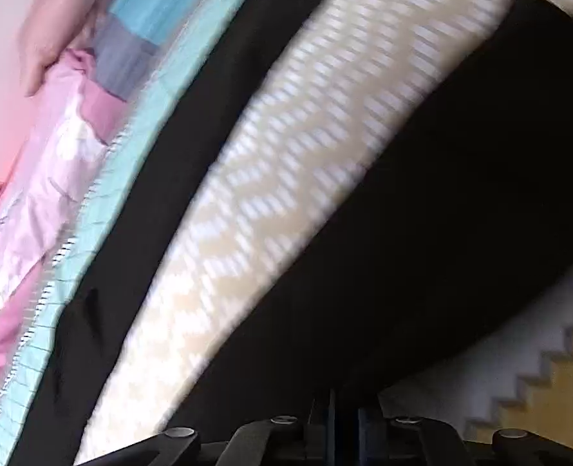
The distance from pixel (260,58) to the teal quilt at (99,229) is 8.9 in.
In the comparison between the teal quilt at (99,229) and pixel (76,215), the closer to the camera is the teal quilt at (99,229).
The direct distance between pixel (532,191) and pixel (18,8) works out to 59.0 in.
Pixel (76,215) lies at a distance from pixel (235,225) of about 12.6 in.
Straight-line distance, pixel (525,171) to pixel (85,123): 34.9 in.
